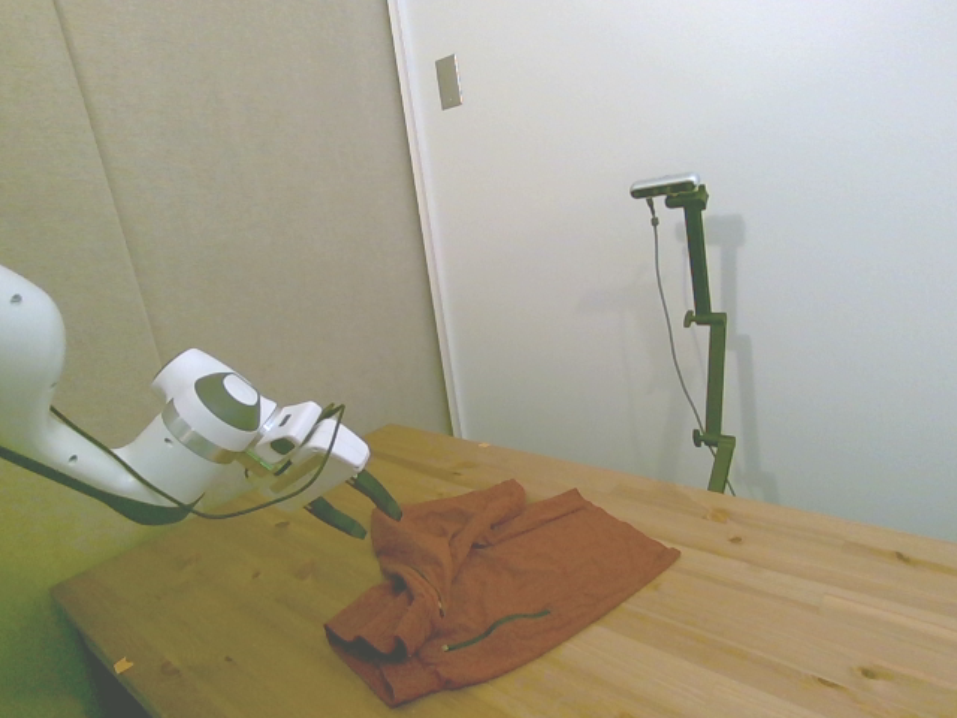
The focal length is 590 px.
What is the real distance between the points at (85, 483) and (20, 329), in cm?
19.7
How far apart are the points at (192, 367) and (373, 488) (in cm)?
27.7
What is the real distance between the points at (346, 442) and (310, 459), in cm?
5.9
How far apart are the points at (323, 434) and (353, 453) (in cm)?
4.5
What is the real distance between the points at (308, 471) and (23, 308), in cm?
40.0
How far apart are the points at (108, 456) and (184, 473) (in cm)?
7.4
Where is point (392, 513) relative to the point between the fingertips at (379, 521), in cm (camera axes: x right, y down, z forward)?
2.5, -2.1, -3.7
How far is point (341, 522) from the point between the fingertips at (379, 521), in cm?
5.6
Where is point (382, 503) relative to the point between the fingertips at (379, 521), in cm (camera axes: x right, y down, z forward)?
1.2, -3.7, -4.6
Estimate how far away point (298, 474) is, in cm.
80.0
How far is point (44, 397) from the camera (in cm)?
49.5
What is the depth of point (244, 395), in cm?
67.6
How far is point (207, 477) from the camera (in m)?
0.661
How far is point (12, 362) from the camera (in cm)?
45.9
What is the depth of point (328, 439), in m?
0.744
